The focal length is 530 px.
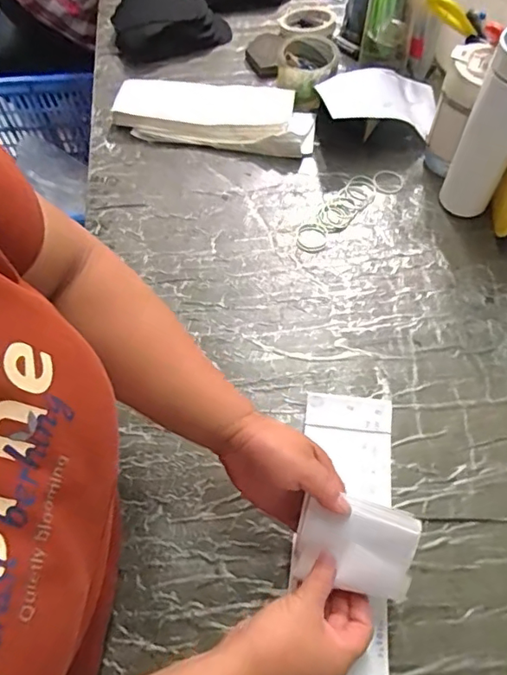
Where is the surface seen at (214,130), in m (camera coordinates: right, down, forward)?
(-0.057, -0.301, 0.764)

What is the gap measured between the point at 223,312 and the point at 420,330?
0.773 ft

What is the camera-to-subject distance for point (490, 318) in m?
0.63

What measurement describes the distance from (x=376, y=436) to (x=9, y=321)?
0.39 meters

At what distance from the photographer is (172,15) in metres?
0.85

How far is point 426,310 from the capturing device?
633 mm

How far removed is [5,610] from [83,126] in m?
1.12

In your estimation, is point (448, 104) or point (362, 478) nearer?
point (362, 478)

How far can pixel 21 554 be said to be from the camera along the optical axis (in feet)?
0.82

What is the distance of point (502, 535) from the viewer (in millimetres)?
506

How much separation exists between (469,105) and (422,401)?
0.36 metres

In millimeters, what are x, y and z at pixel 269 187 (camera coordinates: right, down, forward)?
(23, -210, 733)

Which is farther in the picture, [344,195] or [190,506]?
[344,195]

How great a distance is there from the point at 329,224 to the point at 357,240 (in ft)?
0.15

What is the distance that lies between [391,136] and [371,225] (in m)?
0.16

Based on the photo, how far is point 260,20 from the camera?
2.985ft

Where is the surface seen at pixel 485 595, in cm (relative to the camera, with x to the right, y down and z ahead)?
(21.4, 23.7, 48.2)

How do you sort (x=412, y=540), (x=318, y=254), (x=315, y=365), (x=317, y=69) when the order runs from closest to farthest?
(x=412, y=540) → (x=315, y=365) → (x=318, y=254) → (x=317, y=69)

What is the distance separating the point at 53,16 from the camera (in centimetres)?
107.9

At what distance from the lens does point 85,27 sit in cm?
108.5

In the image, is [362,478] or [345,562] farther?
[362,478]

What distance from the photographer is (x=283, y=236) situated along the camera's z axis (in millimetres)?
693

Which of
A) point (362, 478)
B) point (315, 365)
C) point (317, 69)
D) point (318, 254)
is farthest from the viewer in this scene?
point (317, 69)
